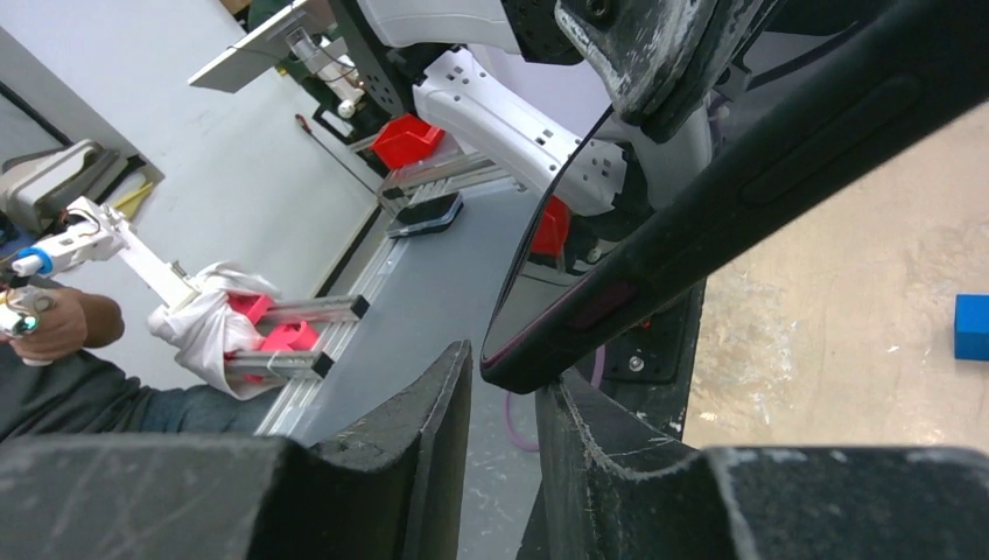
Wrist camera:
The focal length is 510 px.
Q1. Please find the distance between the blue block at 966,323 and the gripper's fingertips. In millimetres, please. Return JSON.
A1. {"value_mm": 350}

